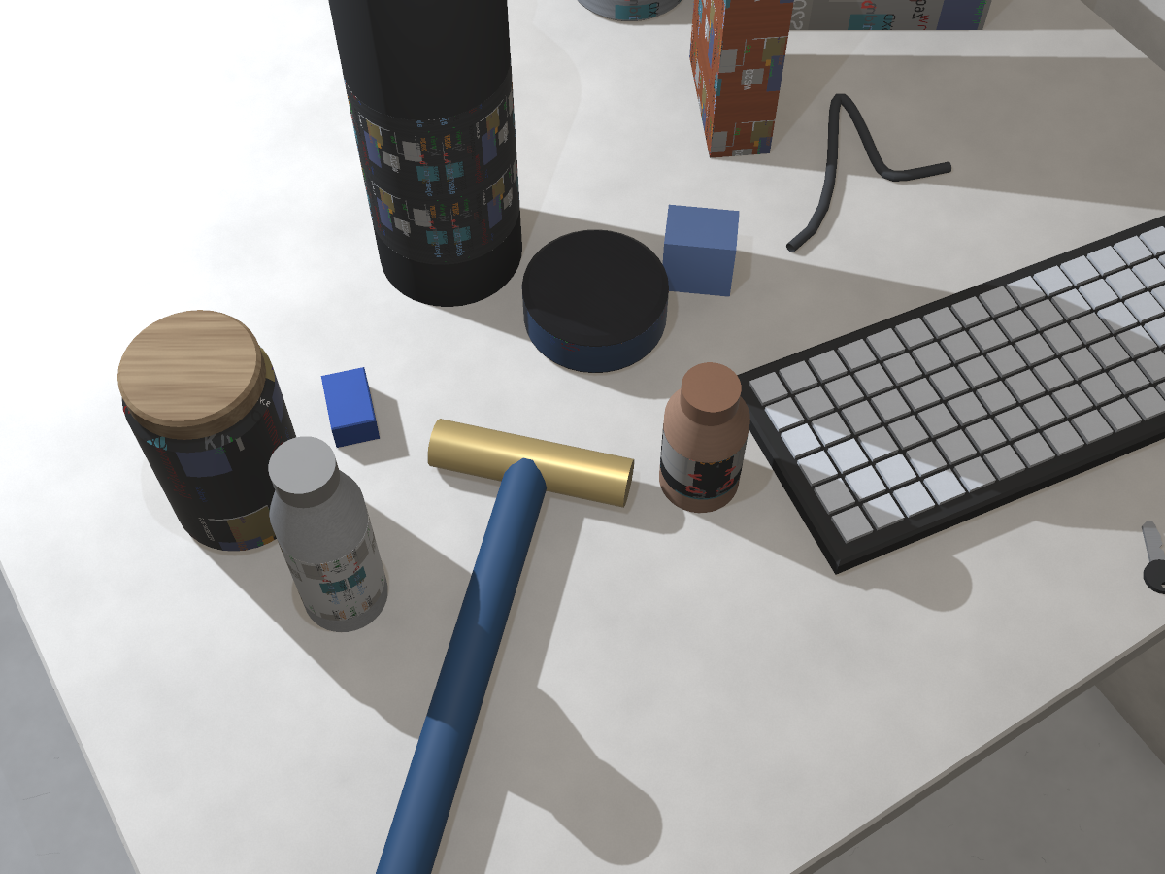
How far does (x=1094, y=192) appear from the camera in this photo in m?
0.881

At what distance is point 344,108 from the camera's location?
0.922 m

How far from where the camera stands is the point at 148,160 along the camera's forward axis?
0.898 meters

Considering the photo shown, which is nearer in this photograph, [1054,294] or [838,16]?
[1054,294]

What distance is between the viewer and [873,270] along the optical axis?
848 mm

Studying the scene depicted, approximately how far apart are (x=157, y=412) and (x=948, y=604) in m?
0.411

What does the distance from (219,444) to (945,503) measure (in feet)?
1.241

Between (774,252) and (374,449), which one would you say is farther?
(774,252)

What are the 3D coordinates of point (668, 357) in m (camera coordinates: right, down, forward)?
(0.050, -0.046, 0.814)

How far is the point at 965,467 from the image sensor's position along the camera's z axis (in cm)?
75.4

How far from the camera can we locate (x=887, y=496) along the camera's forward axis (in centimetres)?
74.5

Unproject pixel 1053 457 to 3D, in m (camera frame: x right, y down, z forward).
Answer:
(0.258, 0.011, 0.760)

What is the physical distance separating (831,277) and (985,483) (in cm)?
16.9

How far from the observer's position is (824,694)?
704 mm

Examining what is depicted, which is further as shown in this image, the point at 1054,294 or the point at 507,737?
the point at 1054,294

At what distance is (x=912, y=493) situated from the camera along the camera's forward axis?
746 mm

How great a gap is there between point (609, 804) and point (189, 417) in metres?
0.272
